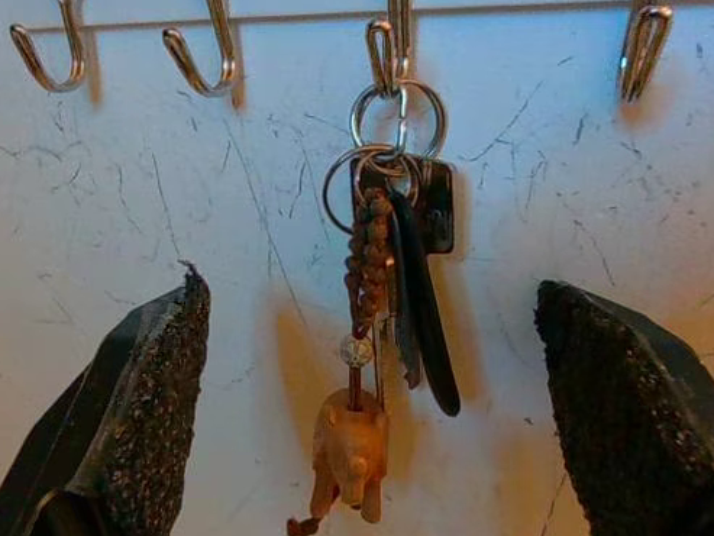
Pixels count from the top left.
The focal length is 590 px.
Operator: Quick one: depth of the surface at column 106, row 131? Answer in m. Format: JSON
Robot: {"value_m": 0.140}
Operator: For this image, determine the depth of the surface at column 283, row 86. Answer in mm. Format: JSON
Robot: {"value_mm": 119}
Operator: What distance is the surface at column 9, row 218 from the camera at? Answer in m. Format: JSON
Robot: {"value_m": 0.164}
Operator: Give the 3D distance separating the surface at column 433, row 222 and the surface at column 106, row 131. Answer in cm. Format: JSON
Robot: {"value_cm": 8.5}
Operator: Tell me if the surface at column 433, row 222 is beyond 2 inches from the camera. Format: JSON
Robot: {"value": true}
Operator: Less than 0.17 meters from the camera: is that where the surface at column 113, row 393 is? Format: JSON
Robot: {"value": true}
